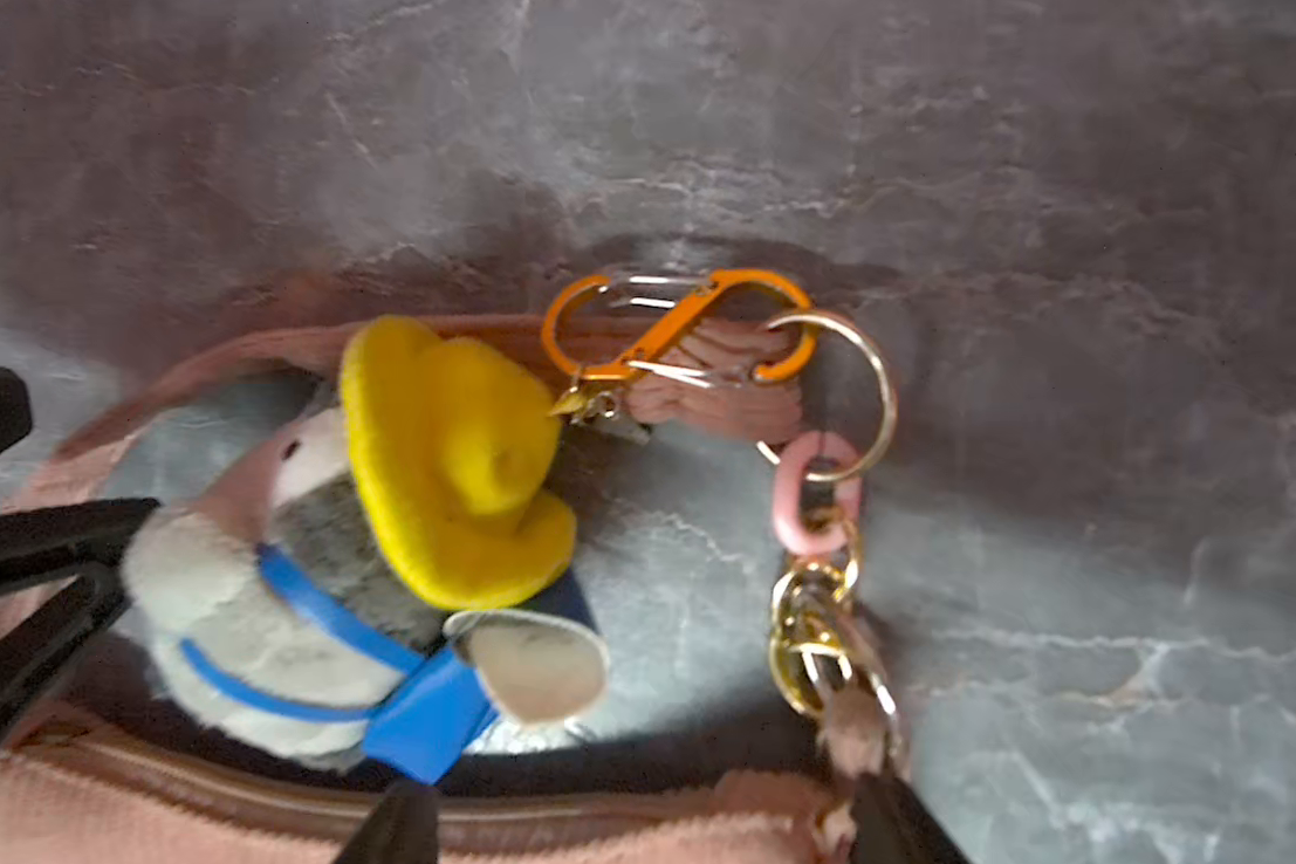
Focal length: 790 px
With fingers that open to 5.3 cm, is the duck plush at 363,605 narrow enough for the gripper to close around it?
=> no
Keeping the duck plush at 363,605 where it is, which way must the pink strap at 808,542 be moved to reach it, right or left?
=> left
